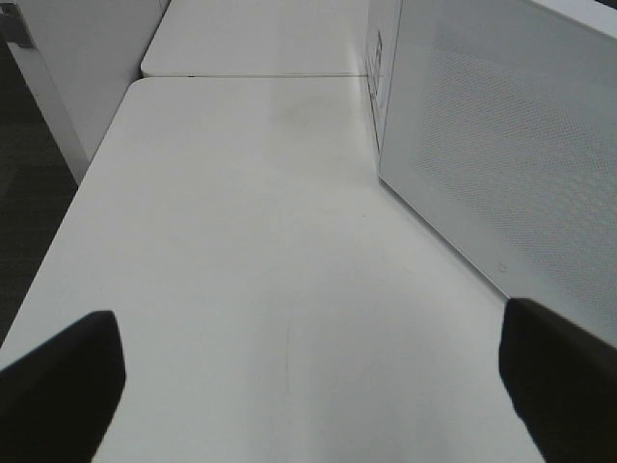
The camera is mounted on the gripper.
Let me know the depth of pixel [195, 34]. Give it in m. A rough figure will do. 0.84
Pixel [359, 200] — depth? Give it in m. A rough figure will do. 0.54
How far apart are pixel [195, 34] and pixel [388, 258] in real space, point to point? Give it in m. A rough figure will do. 0.58
How far back from the lens is pixel [599, 70]? Give it in m. A rough figure will do. 0.29
For pixel [388, 258] and pixel [255, 154], which is farther from the camera? pixel [255, 154]
Is pixel [399, 274] or pixel [82, 58] the nearer one? pixel [399, 274]
Not the pixel distance, the real one: how far is pixel [599, 70] from pixel [399, 274]? Give it in m. A rough figure will do. 0.25
